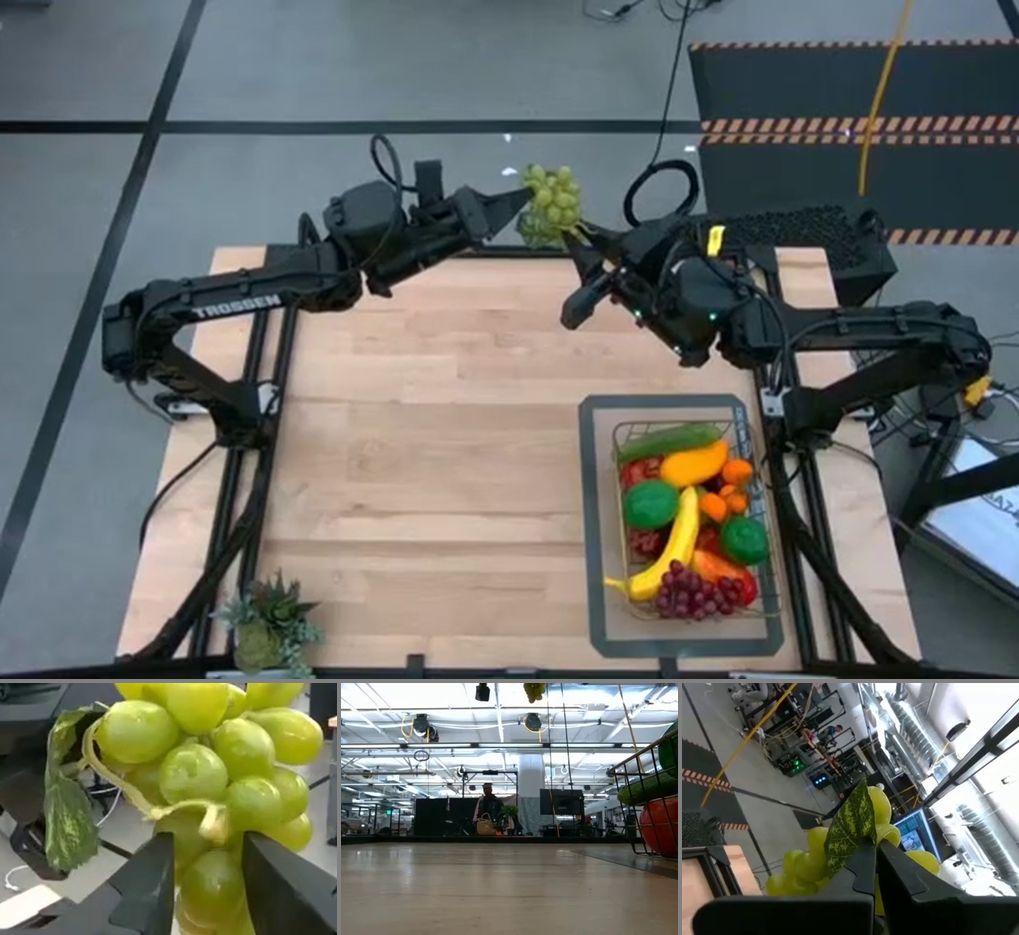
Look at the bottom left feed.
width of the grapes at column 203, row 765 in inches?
0.7 inches.
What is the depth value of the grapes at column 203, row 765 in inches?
3.9 inches.
